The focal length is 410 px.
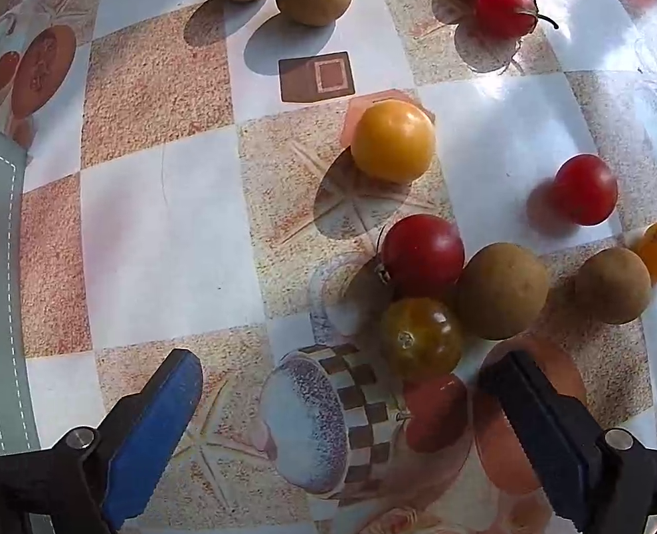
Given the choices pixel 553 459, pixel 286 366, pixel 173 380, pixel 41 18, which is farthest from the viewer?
pixel 41 18

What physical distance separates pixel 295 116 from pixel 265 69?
24 mm

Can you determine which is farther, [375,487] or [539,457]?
[375,487]

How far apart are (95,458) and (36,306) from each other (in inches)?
3.48

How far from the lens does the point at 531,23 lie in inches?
4.62

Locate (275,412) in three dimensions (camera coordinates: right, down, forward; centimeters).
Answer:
(-1.6, 4.4, 11.7)

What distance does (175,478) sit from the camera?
0.115m

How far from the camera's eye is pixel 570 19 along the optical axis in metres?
0.131

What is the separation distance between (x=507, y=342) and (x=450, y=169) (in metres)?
0.058

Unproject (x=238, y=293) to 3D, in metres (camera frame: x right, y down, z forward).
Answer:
(-0.027, 0.008, 0.122)

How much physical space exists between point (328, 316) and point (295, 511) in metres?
0.064

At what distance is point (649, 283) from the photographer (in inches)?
3.76

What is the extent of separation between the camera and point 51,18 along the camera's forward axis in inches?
5.75

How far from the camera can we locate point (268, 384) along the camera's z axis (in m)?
0.118

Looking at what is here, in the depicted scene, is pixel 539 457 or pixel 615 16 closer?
pixel 539 457

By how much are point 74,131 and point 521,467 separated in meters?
0.202

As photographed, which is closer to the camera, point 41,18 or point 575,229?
point 575,229

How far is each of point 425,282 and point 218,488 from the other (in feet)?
0.297

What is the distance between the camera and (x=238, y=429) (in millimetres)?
117

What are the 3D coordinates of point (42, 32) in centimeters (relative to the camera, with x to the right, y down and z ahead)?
(-14.8, -11.5, 14.5)

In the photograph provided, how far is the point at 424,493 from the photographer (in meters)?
0.111

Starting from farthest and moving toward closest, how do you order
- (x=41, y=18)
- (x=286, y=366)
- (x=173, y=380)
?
(x=41, y=18) → (x=286, y=366) → (x=173, y=380)

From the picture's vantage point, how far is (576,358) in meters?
0.114
